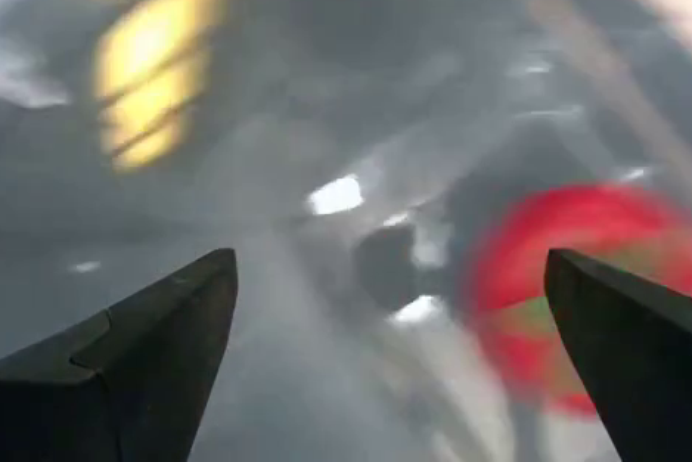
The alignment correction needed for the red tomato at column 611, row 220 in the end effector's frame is 9 cm right and 2 cm down.
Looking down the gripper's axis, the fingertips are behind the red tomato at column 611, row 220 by 8 cm.
